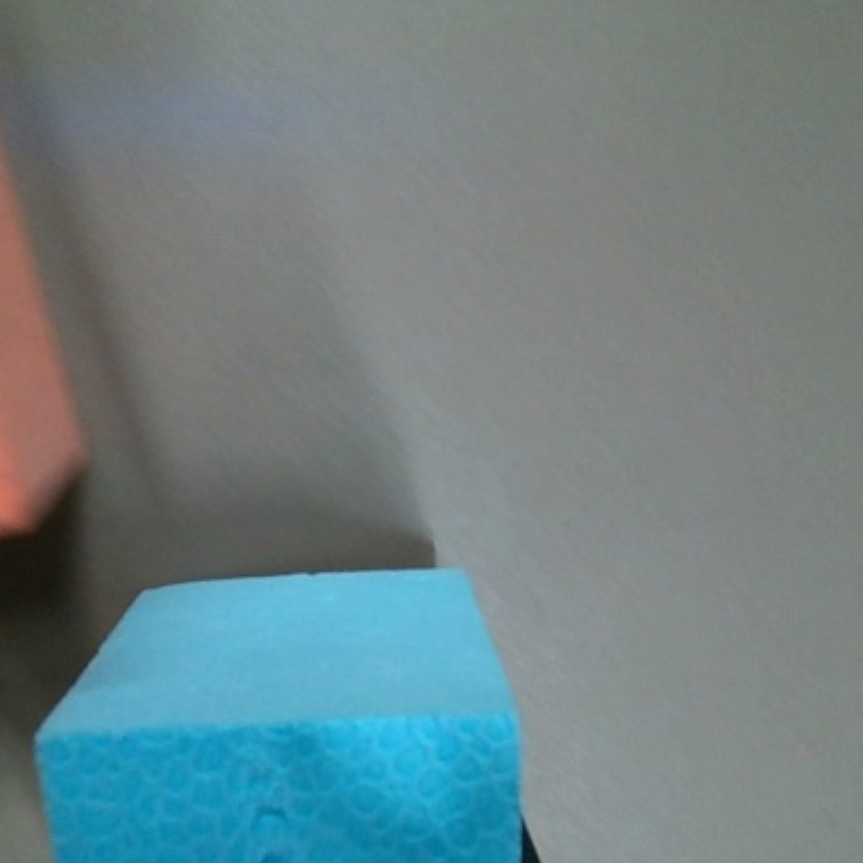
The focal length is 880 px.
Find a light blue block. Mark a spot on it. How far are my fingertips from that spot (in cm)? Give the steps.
Where the fingertips would meet: pixel (317, 836), depth ≈ 16.4 cm
Light blue block: pixel (282, 764), depth ≈ 10.3 cm
Ahead = object depth - fingertip depth = 10.3 - 16.4 = -6.1 cm
Right of the fingertips ≈ 0.0 cm
Down from the fingertips ≈ -3.1 cm
Total distance = √(ahead² + right² + down²) = √((-6.1)² + 0.0² + (-3.1)²) = 6.8 cm
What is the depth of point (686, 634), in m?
0.186
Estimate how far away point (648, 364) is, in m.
0.171
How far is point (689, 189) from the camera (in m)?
0.166
